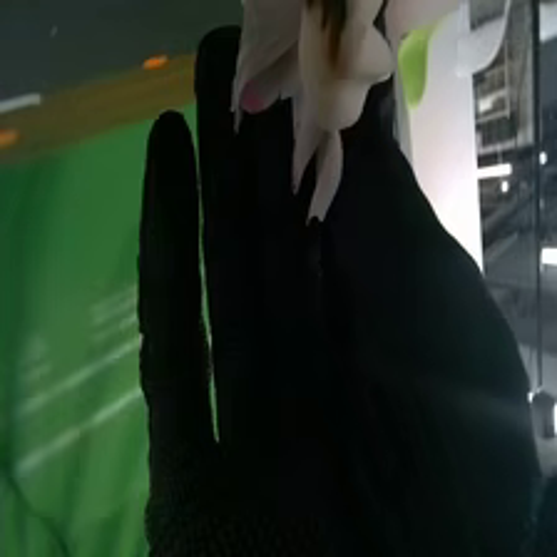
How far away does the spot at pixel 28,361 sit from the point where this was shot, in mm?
963 mm
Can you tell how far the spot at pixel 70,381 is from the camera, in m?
1.029 m
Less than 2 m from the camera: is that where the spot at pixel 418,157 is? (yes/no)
no
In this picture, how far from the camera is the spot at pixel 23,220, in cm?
93.4 cm
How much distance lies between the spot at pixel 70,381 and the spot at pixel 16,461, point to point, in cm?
20.6 cm
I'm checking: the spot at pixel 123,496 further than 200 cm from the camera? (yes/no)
no
